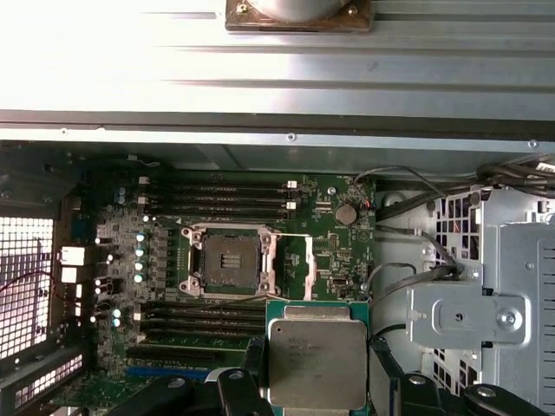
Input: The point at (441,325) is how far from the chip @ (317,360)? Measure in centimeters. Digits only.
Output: 15.7
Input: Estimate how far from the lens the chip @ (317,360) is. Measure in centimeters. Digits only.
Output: 14.5
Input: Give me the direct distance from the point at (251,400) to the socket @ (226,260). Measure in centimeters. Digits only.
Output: 26.1
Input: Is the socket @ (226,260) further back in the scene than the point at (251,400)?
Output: Yes
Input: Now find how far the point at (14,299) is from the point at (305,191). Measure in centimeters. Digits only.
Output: 27.0
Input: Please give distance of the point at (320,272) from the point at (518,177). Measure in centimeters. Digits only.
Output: 18.5
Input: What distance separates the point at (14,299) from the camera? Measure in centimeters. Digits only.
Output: 27.7
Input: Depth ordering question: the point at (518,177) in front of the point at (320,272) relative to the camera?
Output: Yes
